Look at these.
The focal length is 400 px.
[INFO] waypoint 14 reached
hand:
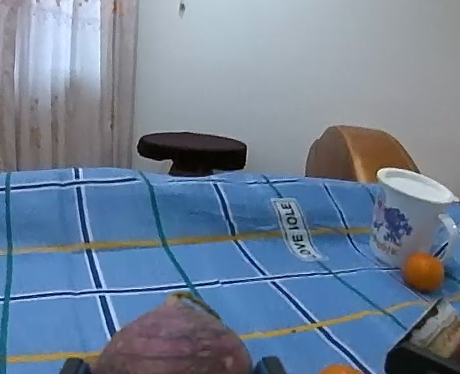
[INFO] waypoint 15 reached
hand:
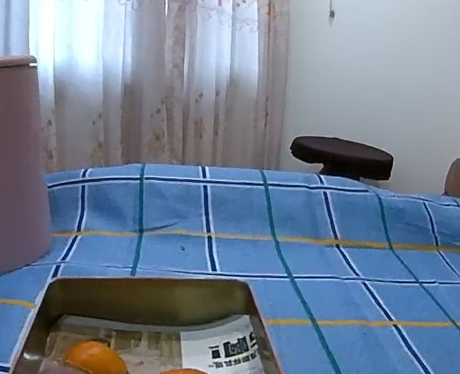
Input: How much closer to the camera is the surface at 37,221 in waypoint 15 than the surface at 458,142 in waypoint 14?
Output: 210 centimetres.
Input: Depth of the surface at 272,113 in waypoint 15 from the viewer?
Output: 256 centimetres.
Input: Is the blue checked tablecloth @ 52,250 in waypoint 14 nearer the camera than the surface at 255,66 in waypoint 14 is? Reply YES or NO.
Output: YES.
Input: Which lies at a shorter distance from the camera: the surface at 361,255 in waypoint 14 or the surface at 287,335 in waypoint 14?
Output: The surface at 287,335 in waypoint 14.
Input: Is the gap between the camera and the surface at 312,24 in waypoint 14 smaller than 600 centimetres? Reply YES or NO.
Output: YES.
